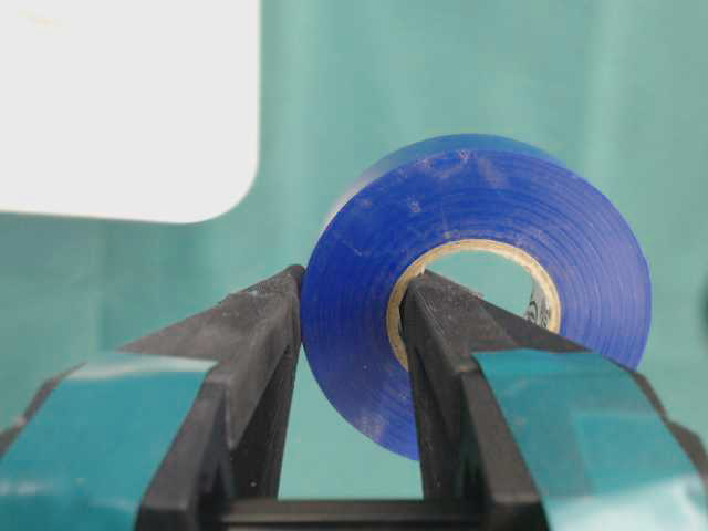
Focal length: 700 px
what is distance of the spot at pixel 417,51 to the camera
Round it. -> About 35 cm.
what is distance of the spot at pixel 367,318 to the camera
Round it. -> About 15 cm.
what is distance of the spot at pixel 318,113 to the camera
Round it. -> About 36 cm.
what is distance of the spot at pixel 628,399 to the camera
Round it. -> About 9 cm.
